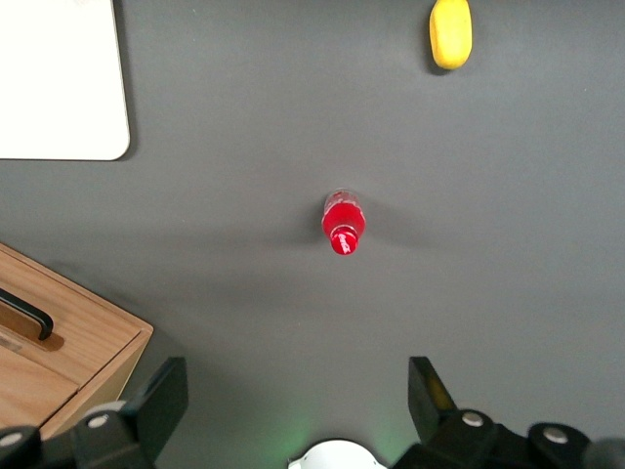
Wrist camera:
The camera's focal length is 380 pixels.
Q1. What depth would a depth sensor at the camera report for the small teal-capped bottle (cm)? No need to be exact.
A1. not visible

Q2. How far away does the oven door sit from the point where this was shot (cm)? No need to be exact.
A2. no oven door visible

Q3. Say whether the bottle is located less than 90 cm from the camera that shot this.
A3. yes

